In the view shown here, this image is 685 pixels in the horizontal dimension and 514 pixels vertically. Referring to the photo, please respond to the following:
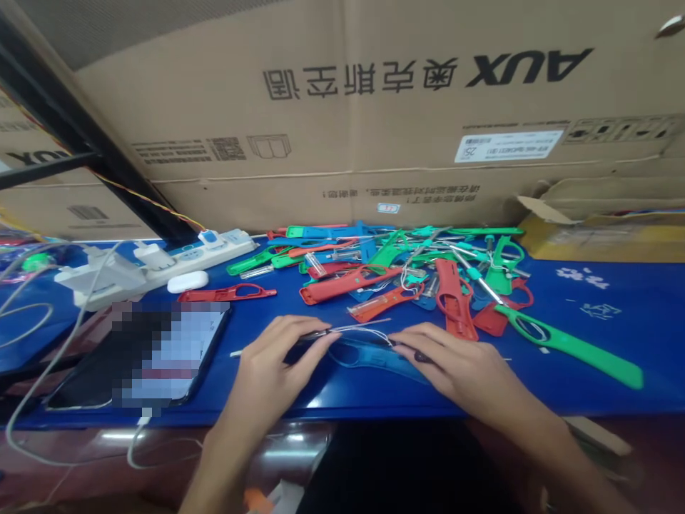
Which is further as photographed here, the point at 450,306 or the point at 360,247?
the point at 360,247

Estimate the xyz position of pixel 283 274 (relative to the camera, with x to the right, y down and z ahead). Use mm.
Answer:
(-106, 41, 411)

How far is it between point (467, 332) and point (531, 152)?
0.375 meters

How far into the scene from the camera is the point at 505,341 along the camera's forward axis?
0.280m

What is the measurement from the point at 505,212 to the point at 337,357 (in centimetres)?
47.5

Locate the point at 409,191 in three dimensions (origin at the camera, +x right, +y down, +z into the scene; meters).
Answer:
(0.125, -0.160, 0.419)

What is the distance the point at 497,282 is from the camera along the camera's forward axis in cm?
34.8

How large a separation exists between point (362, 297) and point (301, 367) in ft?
0.522

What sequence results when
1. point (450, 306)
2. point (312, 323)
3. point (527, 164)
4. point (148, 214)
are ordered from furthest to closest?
point (148, 214), point (527, 164), point (450, 306), point (312, 323)

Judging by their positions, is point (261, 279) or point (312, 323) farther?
point (261, 279)

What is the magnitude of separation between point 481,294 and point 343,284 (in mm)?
212

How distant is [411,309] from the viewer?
330mm

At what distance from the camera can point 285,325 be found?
0.753 ft

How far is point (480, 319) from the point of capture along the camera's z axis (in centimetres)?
30.3

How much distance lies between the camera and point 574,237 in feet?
1.185

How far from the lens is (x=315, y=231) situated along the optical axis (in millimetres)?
448

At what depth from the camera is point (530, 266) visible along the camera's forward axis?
0.400 meters

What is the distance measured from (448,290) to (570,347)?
15.0cm

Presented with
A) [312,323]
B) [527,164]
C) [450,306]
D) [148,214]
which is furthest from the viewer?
[148,214]

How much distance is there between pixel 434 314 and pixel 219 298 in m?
0.333

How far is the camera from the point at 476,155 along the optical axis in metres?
0.359

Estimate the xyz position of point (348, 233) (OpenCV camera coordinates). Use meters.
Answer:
(0.012, -0.061, 0.442)

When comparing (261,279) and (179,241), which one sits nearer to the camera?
(261,279)
